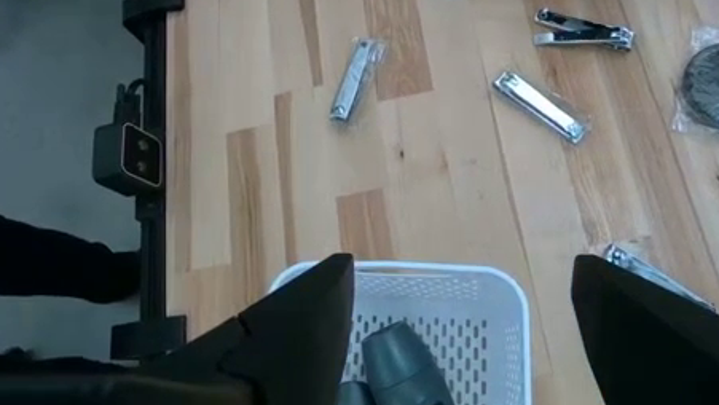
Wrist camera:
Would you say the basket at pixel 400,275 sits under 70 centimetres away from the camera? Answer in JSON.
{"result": true}

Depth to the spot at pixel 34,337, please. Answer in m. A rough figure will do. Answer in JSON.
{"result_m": 1.40}

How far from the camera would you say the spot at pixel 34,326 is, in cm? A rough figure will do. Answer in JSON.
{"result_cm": 141}

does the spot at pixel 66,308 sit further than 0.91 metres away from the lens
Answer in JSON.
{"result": true}

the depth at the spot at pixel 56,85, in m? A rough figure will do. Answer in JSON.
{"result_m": 1.69}

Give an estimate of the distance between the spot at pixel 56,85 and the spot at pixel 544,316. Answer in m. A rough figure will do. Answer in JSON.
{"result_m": 1.76}

